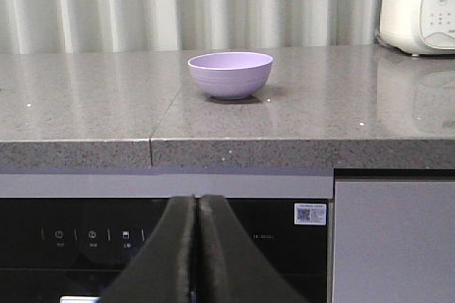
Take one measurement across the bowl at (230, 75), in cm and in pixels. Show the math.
Actual size ≈ 11.6 cm
Edges: (191, 75), (268, 75)
Apparent size = 268 - 191 = 77 px
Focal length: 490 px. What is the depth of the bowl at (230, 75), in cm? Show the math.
Depth = focal length × actual size / apparent size = 490 × 11.6 / 77 = 73.8 cm
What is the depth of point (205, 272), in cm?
9.8
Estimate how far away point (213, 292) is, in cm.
8.5
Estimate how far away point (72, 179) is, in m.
0.644
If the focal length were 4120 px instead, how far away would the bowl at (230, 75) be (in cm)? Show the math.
Depth = focal length × actual size / apparent size = 4120 × 11.6 / 77 = 620.7 cm
